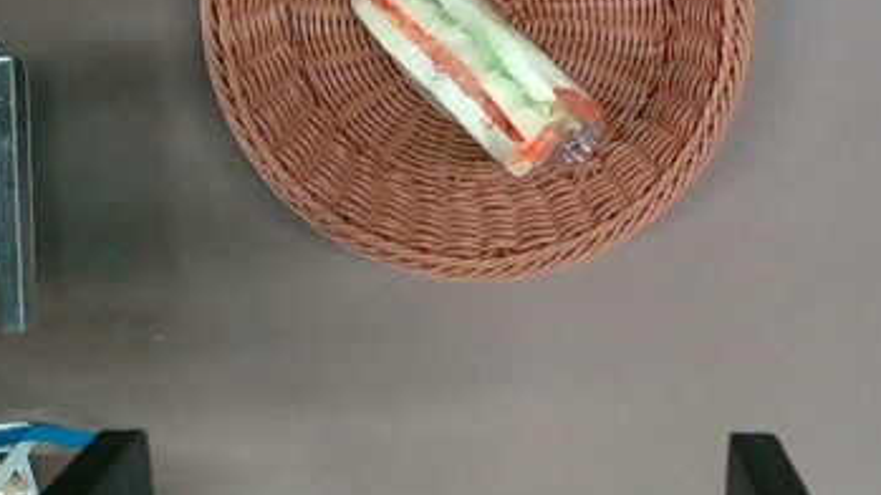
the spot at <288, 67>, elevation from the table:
0.022m
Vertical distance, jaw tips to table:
0.430m
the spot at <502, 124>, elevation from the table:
0.121m
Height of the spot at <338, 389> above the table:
0.000m
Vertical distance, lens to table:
0.571m
